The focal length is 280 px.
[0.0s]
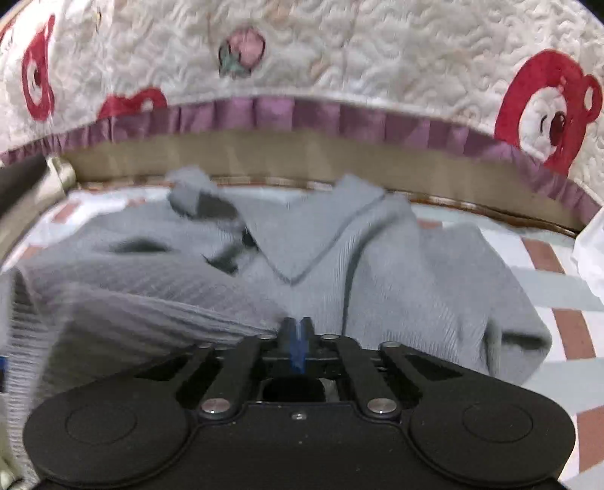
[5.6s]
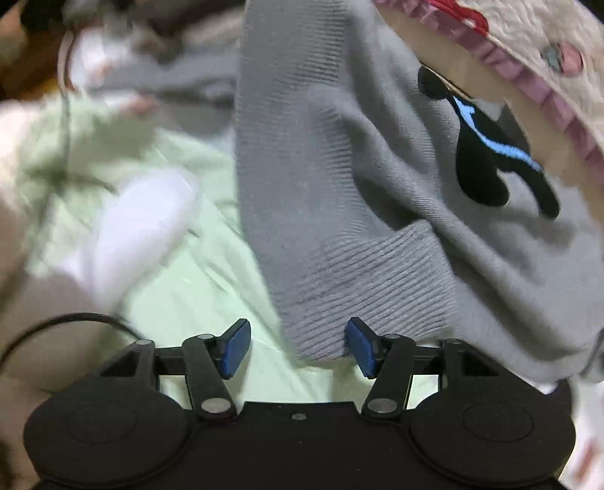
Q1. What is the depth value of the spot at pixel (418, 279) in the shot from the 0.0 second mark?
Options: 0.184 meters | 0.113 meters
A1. 0.184 meters

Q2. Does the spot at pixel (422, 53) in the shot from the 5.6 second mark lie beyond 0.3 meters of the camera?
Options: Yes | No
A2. Yes

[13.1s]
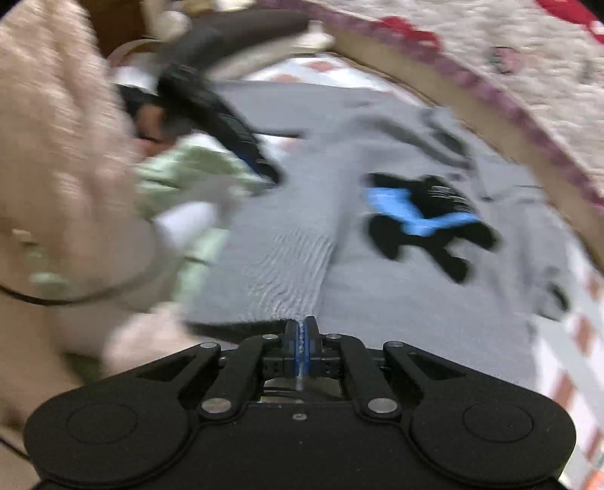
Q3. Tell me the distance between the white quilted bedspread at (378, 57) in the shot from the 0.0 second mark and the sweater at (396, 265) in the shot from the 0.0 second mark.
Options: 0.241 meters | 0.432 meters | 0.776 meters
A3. 0.241 meters

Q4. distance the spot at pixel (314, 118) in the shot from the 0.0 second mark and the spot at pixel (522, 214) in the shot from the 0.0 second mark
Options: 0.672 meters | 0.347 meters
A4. 0.347 meters

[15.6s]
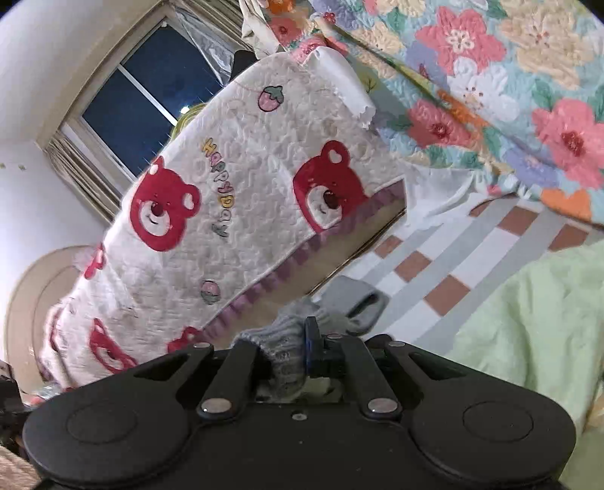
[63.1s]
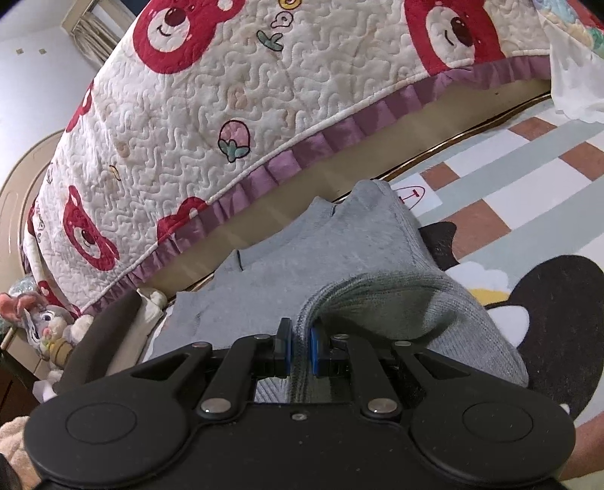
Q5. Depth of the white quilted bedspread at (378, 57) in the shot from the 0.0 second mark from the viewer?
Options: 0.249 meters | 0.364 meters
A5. 0.249 meters

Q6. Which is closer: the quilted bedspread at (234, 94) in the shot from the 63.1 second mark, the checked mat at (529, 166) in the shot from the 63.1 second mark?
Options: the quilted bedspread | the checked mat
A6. the checked mat

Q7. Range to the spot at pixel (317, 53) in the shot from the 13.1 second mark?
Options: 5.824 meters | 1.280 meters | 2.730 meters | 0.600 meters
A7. 0.600 meters

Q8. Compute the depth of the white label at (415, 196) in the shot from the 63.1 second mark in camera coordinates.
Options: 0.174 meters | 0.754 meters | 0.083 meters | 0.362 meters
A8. 0.362 meters

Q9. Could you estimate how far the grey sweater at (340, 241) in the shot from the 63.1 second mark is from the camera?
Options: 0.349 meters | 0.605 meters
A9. 0.349 meters

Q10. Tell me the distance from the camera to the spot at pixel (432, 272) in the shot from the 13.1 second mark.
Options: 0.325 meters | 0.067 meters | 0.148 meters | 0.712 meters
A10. 0.325 meters

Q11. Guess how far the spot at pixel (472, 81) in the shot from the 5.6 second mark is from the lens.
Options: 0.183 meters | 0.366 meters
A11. 0.366 meters

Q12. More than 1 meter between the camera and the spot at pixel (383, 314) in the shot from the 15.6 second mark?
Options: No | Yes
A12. No

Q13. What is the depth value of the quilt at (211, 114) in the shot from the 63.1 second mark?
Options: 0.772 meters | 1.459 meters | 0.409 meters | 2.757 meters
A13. 0.409 meters

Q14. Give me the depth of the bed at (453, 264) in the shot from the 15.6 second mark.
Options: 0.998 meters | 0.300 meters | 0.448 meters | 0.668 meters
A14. 0.448 meters

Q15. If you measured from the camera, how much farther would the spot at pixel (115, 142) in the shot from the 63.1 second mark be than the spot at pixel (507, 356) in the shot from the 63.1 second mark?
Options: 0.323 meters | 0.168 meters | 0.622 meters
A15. 0.323 meters

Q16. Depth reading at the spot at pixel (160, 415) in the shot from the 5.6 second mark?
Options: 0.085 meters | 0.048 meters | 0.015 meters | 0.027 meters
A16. 0.048 meters

